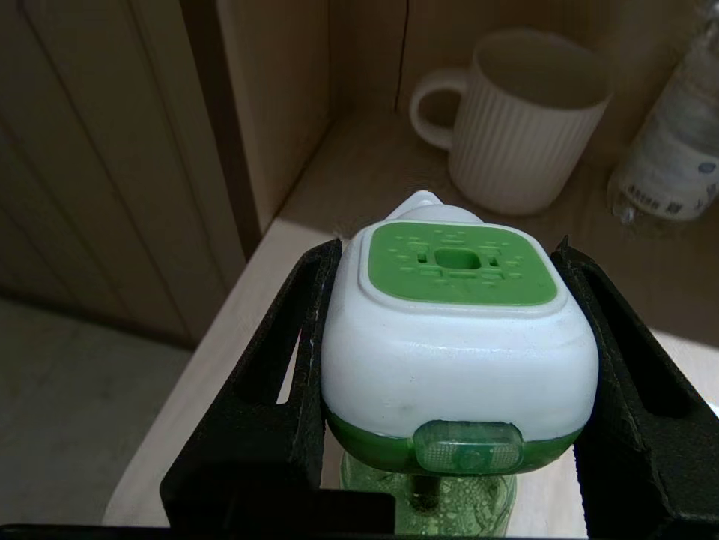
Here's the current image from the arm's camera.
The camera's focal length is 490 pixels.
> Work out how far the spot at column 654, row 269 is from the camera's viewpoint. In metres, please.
Roughly 0.321 m from the viewpoint.
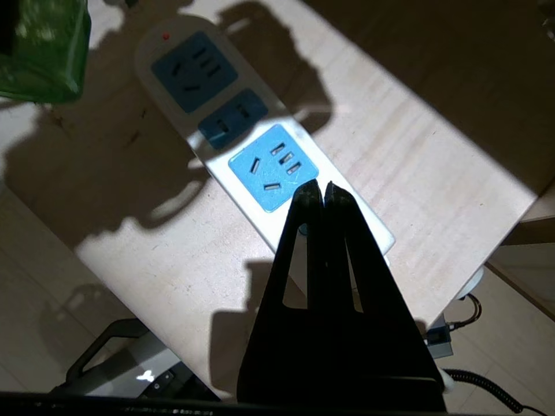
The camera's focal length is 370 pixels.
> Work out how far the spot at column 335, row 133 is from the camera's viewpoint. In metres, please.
Roughly 0.196 m from the viewpoint.
